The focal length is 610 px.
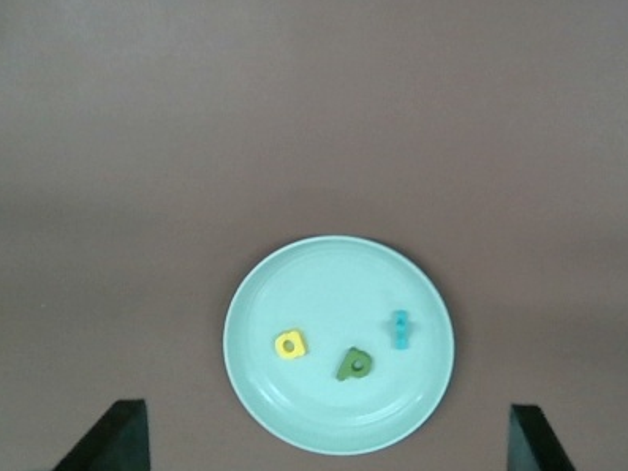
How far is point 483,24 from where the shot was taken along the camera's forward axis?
47.6 cm

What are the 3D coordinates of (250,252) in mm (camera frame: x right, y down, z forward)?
(-55, 14, 554)

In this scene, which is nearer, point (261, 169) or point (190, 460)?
point (261, 169)

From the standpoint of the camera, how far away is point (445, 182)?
1.671ft

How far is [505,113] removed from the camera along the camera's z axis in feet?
1.602

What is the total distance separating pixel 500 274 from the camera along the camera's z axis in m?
0.518

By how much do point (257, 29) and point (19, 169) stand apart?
0.253 m

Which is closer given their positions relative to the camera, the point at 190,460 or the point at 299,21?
the point at 299,21

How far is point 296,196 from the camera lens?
1.755 ft

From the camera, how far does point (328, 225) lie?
21.08 inches

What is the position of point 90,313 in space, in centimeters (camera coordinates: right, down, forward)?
(-20.5, 7.1, 59.4)

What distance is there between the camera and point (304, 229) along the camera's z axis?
540 mm

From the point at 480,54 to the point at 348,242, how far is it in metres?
0.190

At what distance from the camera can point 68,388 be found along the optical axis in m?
0.616

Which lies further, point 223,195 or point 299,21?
point 223,195

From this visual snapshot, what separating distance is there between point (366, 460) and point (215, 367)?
164 millimetres

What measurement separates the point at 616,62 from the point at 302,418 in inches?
16.15
